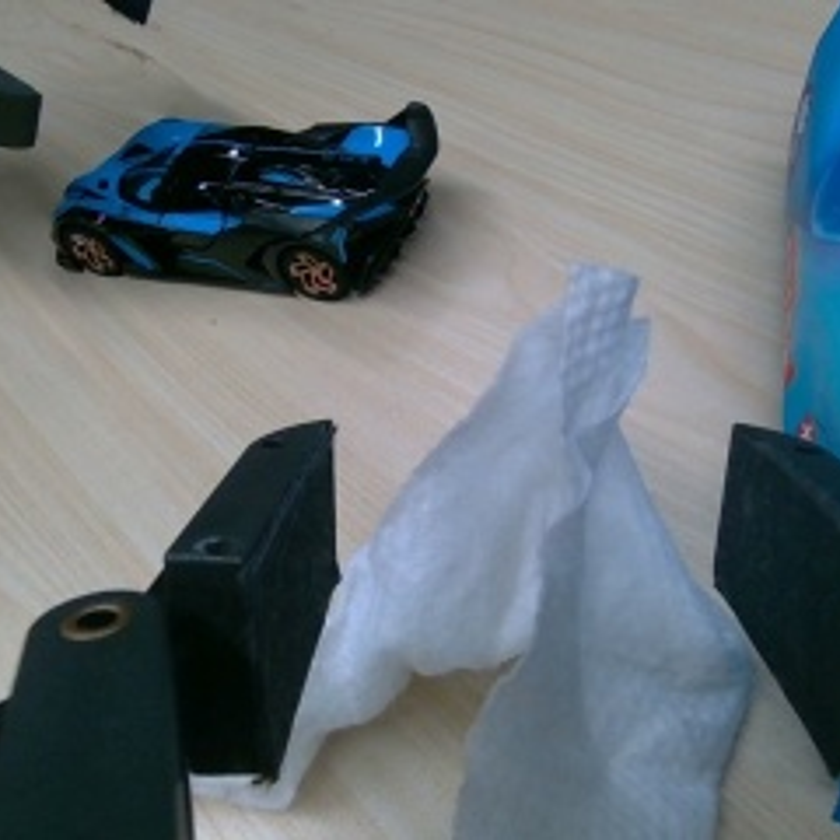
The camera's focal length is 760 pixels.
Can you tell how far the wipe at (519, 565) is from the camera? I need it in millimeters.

122 millimeters

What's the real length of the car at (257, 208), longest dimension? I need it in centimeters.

13.3 centimeters

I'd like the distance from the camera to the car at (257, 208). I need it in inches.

9.6 inches

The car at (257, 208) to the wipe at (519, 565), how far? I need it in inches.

6.7 inches

